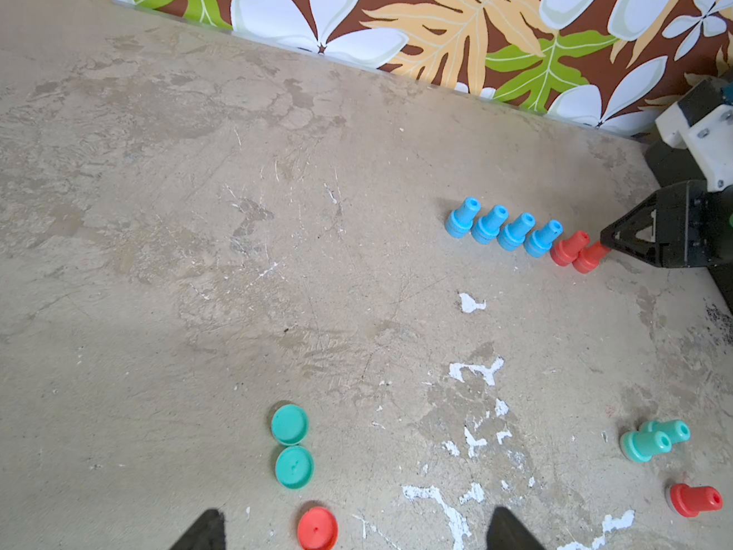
1. How far away is the lone red stamp from the hand's fingertips? Tell me briefly.
approx 383 mm
2. Is the red cap rightward of where the gripper currently is?
No.
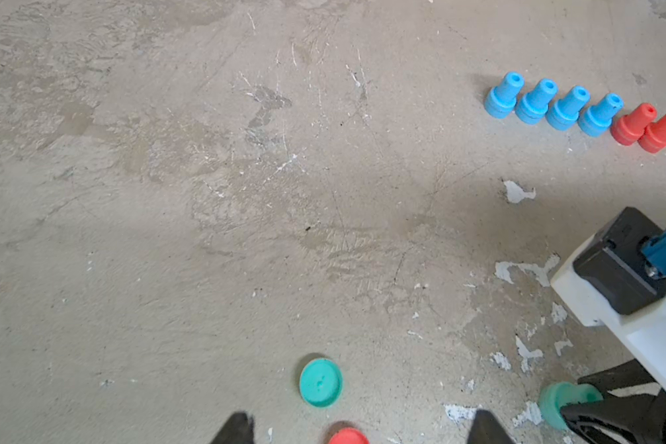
3. How far away is the green cap from the hand's fingertips? Tell me briefly.
approx 189 mm
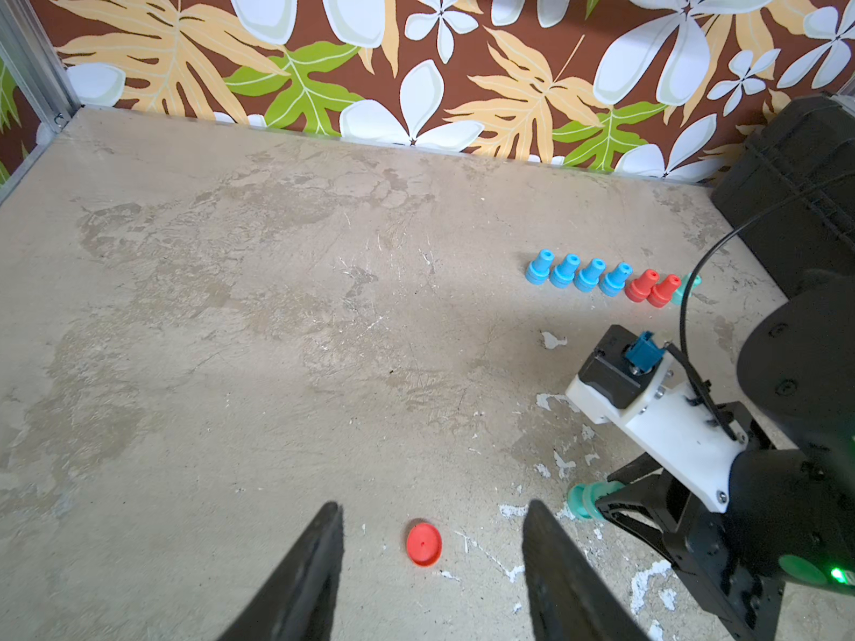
4. How far away is the red cap from the hand's fingertips? Tell me briefly.
approx 206 mm
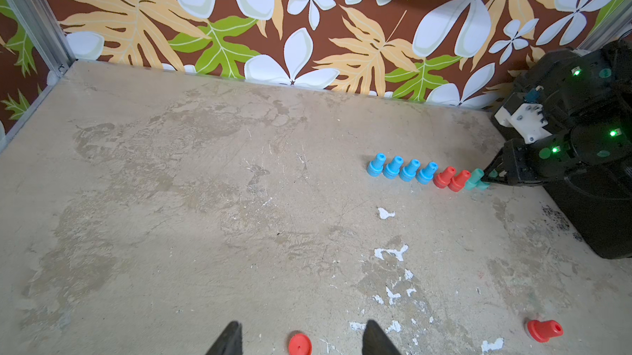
5. How far away is the cap from the hand's fingertips? Tell me briefly.
approx 202 mm
